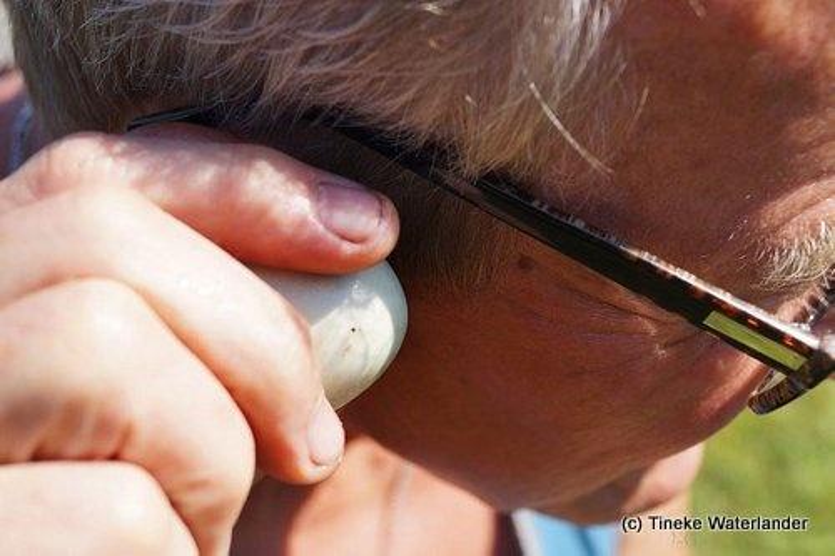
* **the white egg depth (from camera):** 35.8 cm
